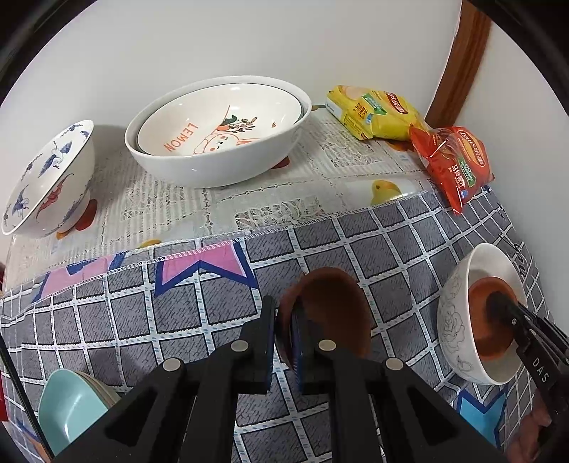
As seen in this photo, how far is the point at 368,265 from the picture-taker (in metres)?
0.17

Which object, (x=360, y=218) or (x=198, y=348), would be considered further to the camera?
(x=360, y=218)

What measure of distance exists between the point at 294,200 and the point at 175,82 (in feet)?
0.80

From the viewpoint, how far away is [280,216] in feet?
0.62

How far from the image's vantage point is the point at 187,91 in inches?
8.57

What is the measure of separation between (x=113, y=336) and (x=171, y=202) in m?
0.14

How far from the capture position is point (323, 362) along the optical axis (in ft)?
0.23

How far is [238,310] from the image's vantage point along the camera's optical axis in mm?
153

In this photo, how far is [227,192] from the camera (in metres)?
0.20

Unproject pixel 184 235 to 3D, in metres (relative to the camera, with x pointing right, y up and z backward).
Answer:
(-0.082, 0.011, -0.173)

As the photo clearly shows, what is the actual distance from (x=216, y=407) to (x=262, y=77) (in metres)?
0.32

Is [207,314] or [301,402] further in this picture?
[207,314]

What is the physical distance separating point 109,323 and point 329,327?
0.17 meters

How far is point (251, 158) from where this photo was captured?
159 mm

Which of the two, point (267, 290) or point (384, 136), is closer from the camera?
point (267, 290)

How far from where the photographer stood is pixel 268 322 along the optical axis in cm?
9.6

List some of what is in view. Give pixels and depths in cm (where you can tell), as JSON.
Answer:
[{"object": "lace-patterned cloth", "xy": [249, 199]}, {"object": "LEMON-printed bowl", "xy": [213, 121], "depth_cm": 24.7}, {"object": "big white bowl", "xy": [221, 167], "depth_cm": 15.6}, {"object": "blue-and-red crane-patterned bowl", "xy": [50, 182]}]

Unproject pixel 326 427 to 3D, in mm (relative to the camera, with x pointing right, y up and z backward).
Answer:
(32, -125, -112)
